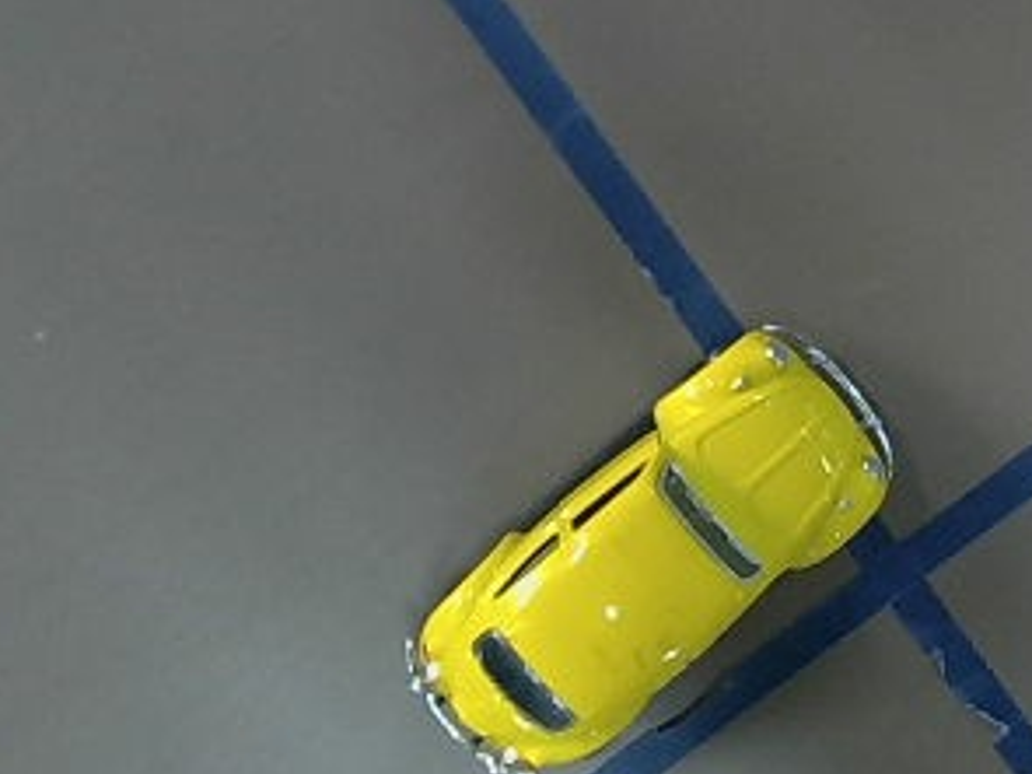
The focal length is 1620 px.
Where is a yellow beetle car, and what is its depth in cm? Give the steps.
Pixel: (760, 467)
Opposite edges: (586, 480), (717, 635)
Span in pixels = sqrt((717 - 586)^2 + (635 - 480)^2) = 203 px
Actual span: about 4.0 cm
Distance from the camera = focal length * actual span / span in pixels = 1620 * 4.0 / 203 = 31.9 cm
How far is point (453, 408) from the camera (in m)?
0.338
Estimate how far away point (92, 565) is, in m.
0.336
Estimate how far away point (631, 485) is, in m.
0.311
